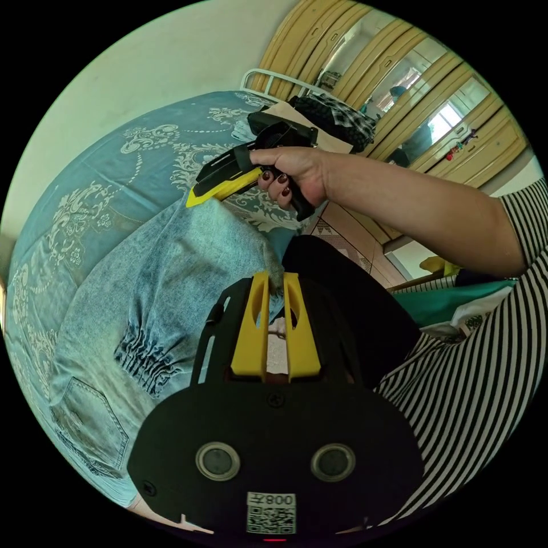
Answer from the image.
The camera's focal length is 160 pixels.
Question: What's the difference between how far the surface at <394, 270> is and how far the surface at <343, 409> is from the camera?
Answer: 70.1in

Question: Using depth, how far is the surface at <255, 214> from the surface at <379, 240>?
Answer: 76.2in

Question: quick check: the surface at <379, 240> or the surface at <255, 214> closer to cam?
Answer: the surface at <255, 214>

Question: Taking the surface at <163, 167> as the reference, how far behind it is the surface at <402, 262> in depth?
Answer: 50.9in

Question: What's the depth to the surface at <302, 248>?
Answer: 16.9in

